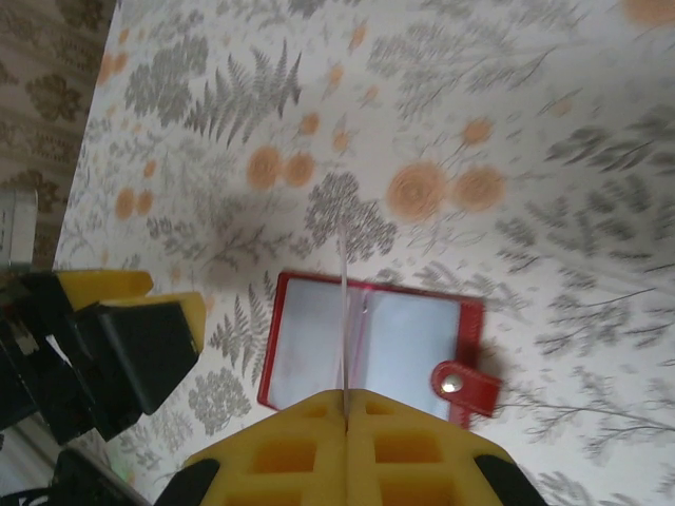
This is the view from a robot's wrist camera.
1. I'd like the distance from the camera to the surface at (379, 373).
The surface at (379, 373) sits about 26.9 cm away.
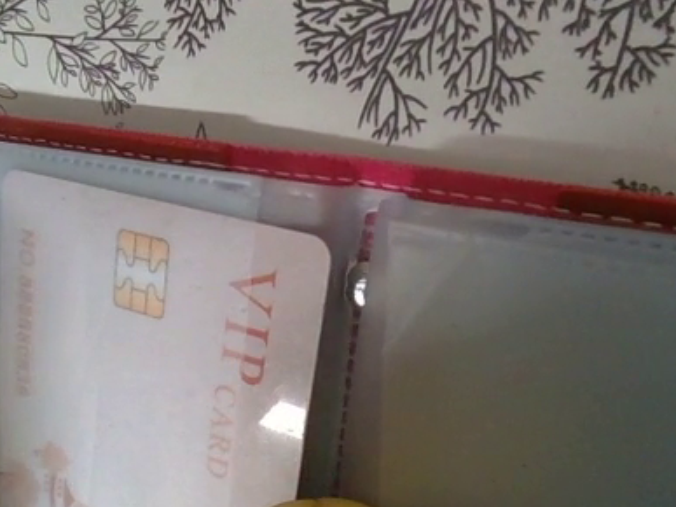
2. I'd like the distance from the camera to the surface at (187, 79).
The surface at (187, 79) sits about 9.9 cm away.
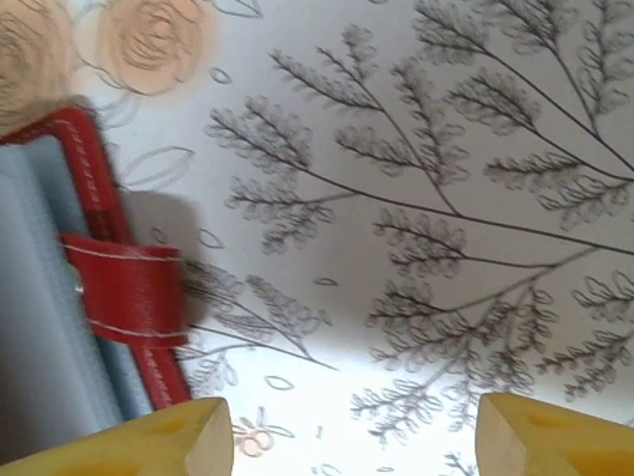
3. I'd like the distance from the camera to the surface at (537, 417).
The surface at (537, 417) sits about 8.0 cm away.
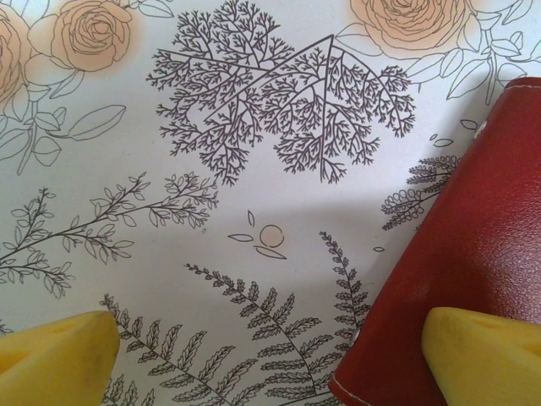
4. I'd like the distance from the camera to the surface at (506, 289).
The surface at (506, 289) sits about 8.9 cm away.
